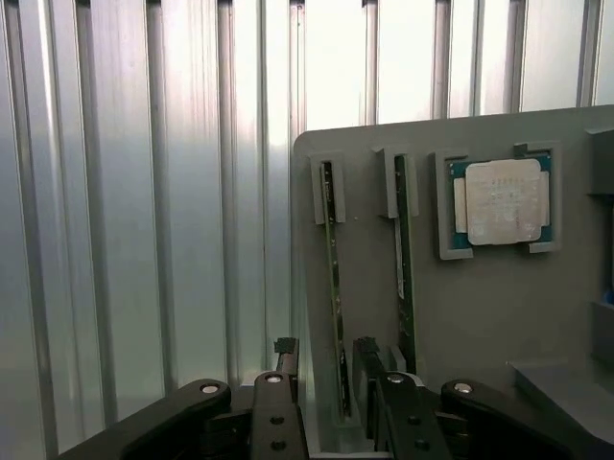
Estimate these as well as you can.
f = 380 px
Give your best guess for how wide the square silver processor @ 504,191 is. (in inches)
1.6in.
